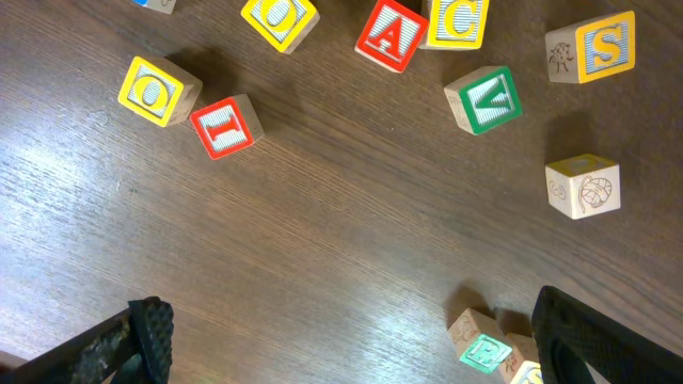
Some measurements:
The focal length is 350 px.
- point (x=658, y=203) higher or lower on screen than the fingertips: higher
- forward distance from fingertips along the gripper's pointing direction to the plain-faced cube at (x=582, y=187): 12.4 centimetres
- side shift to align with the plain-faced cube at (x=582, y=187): 15.1 centimetres right
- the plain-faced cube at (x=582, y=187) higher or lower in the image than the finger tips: higher
